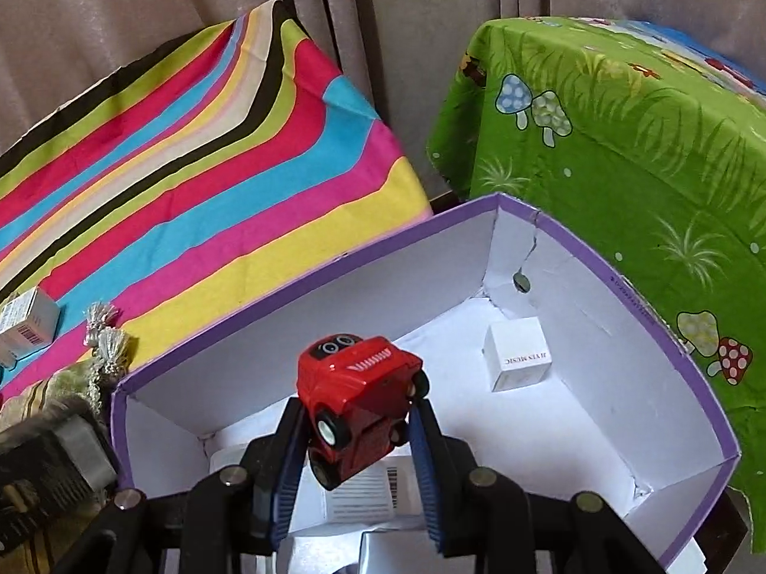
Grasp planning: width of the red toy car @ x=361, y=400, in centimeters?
3.7
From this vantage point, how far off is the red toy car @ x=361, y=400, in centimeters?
9.8
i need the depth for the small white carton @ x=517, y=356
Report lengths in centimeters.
23.8
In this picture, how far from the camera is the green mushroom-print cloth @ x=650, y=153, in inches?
8.9
